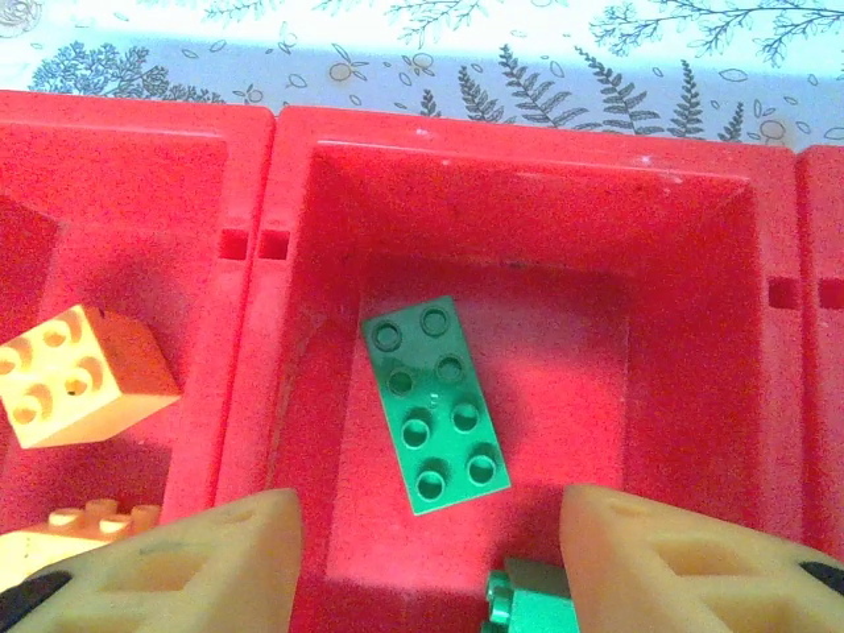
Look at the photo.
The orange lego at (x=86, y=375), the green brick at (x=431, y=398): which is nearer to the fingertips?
green brick
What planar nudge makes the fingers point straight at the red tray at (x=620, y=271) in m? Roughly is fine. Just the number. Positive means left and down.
[-0.07, -0.01]
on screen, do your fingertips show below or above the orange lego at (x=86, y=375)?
below
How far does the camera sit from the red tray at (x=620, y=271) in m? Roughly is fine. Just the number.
0.18
